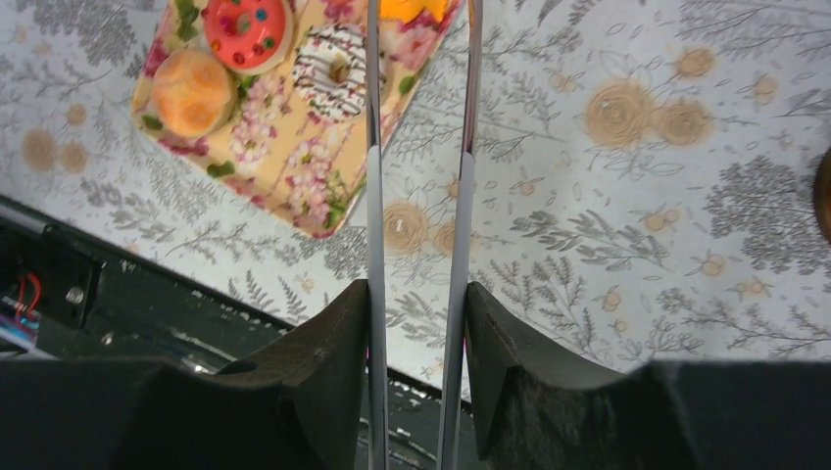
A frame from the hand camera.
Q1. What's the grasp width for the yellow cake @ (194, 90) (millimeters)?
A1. approx. 60 millimeters

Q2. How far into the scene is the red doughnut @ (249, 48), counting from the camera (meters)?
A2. approx. 0.301 meters

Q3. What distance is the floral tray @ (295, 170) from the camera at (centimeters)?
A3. approx. 33.6 centimeters

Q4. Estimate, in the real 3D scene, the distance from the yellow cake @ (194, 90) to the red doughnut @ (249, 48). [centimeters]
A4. approx. 5.2 centimeters

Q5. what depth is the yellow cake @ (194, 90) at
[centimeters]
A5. approx. 30.9 centimeters

